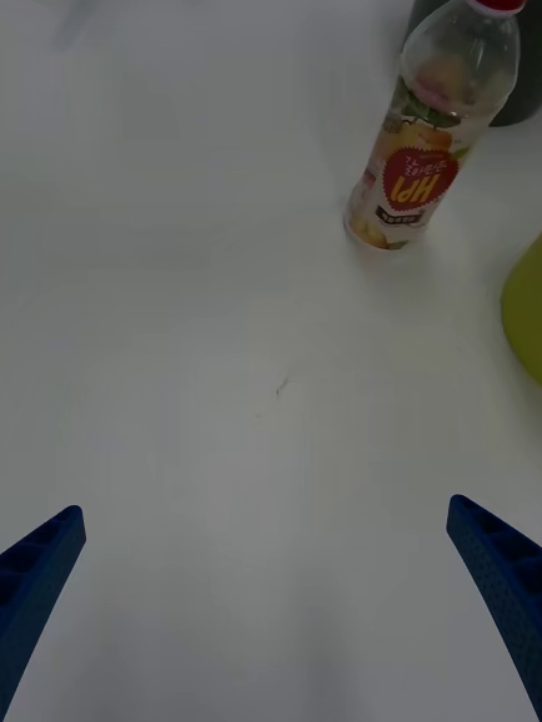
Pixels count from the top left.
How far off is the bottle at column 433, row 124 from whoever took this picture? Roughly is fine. 29 centimetres
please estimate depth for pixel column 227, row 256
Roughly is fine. 39 centimetres
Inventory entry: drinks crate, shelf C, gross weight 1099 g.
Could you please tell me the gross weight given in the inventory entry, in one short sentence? The gross weight given is 1099 g.
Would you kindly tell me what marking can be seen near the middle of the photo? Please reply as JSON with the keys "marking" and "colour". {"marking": "a small, thin scratch-like line", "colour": "dark"}
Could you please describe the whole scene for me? The dim view looks down on a mostly empty, pale surface, with two dark blue gripper fingers at the lower left and lower right edges. Near the top right stands a clear plastic bottle with a red cap and a fruit-themed label, in front of a dark object. Part of a yellow-green object shows at the right edge.
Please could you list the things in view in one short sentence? In view are a plastic bottle, a dark object behind it, part of a yellow-green object, a pale surface and two gripper fingers.
